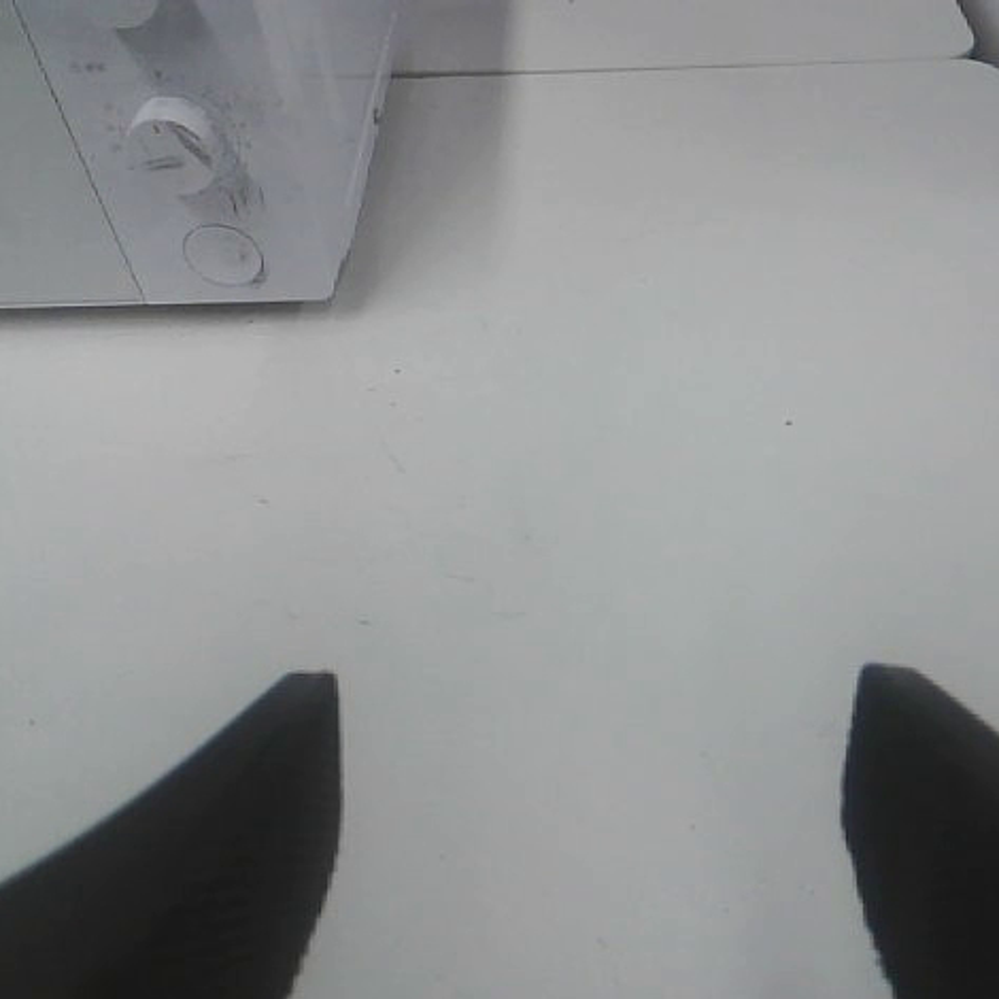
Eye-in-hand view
[request] how far sideways is the white round plastic knob at (179, 149) from the tool tip
(Unit: meters) Just the number. Use signs: + is right.
[reply] -0.163
[request] how far sideways is the round button at (222, 254) from the tool tip
(Unit: meters) Just the number. Positive means right.
[reply] -0.165
[request] Given the wrist camera frame, should the end effector be moved up or down to point directly at the white round plastic knob at (179, 149)?
[reply] up
[request] Along the gripper's forward direction, how far do the fingertips have left to the white round plastic knob at (179, 149)? (Unit: meters) Just the number.
[reply] 0.361
[request] Going 0.8 m along the direction the fingers point: short of the round button at (222, 254) still? (Y/N)
[reply] N
